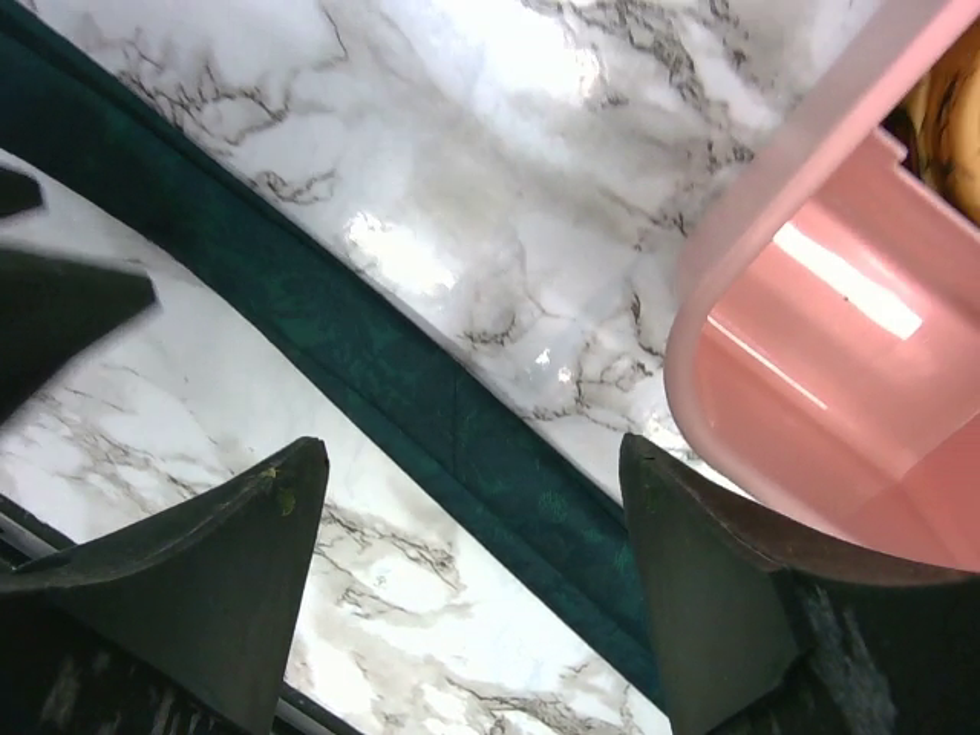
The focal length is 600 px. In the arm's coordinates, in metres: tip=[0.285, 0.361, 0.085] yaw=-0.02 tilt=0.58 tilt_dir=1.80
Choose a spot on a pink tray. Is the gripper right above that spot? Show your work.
Pink tray: pixel (824, 343)
Spot straight below the gripper: (507, 368)
Gap right in the picture ~ 0.102 m
Gap up in the picture ~ 0.014 m
Picture right, in the arm's axes = (cos(yaw), sin(yaw)) = (cos(-0.02), sin(-0.02)) = (1.000, -0.020)
Picture up, in the arm's axes = (-sin(yaw), cos(yaw)) = (0.020, 1.000)
Move = gap right * picture right + gap up * picture up = 0.102 * (1.000, -0.020) + 0.014 * (0.020, 1.000) = (0.102, 0.012) m
New position = tip + move = (0.285, 0.361) + (0.102, 0.012) = (0.387, 0.373) m
Distance to move = sqrt(0.102**2 + 0.012**2) = 0.103 m
Lined up (within 0.02 m)? 0.103 >= 0.02, so no
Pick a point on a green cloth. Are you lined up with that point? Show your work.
Green cloth: pixel (72, 121)
Spot straight below the gripper: (507, 368)
Gap right in the picture ~ -0.139 m
Gap up in the picture ~ 0.083 m
Picture right, in the arm's axes = (cos(yaw), sin(yaw)) = (cos(-0.02), sin(-0.02)) = (1.000, -0.020)
Picture up, in the arm's axes = (-sin(yaw), cos(yaw)) = (0.020, 1.000)
Move = gap right * picture right + gap up * picture up = -0.139 * (1.000, -0.020) + 0.083 * (0.020, 1.000) = (-0.137, 0.086) m
New position = tip + move = (0.285, 0.361) + (-0.137, 0.086) = (0.148, 0.447) m
Distance to move = sqrt((-0.137)**2 + 0.086**2) = 0.162 m
Lined up (within 0.02 m)? 0.162 >= 0.02, so no
